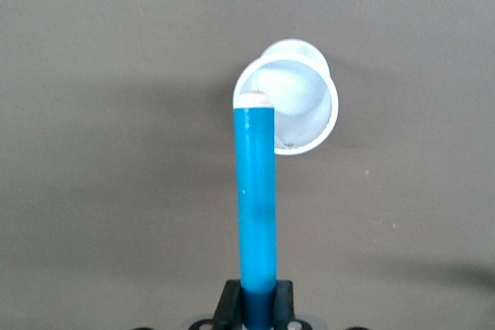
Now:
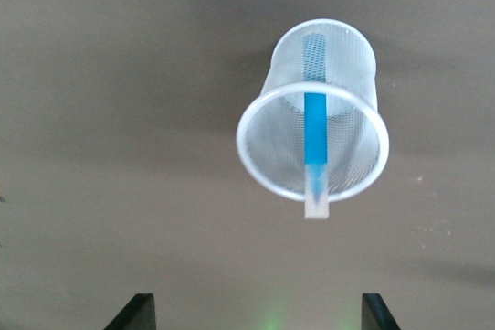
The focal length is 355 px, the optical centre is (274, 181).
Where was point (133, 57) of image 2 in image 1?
[148, 65]
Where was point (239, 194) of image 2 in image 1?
[220, 191]
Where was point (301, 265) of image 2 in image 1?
hidden
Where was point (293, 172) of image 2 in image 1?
hidden
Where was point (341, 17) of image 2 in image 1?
[303, 38]
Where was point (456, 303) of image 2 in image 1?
[408, 306]
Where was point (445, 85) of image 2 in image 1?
[378, 91]
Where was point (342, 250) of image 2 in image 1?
[307, 248]
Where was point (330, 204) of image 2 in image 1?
[296, 199]
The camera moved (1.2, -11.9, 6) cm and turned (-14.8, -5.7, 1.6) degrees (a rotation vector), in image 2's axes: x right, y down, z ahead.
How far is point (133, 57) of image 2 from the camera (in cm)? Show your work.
Match in image 1: (148, 65)
Lens distortion: small
With the camera's turn undone = (148, 65) rotated by (14.8, 5.7, -1.6) degrees = (169, -39)
Disparity in y = -39 - 57 = -96 px
Pixels from centre = -39 - 181 = -220 px
Depth = (focal length * move down - pixels from centre * move ahead) / disparity = (355 * (-11.9) - (-220) * 6) / (-96) = (-4224.5 - (-1320)) / (-96) = -2904.5 / (-96) = 30.3 cm
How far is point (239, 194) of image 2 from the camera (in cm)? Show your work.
Match in image 1: (220, 191)
Lens distortion: small
With the camera's turn undone = (220, 191) rotated by (14.8, 5.7, -1.6) degrees = (254, 99)
Disparity in y = 99 - 194 = -95 px
Pixels from centre = 99 - 181 = -82 px
Depth = (focal length * move down - pixels from centre * move ahead) / disparity = (355 * (-11.9) - (-82) * 6) / (-95) = (-4224.5 - (-492)) / (-95) = -3732.5 / (-95) = 39.3 cm
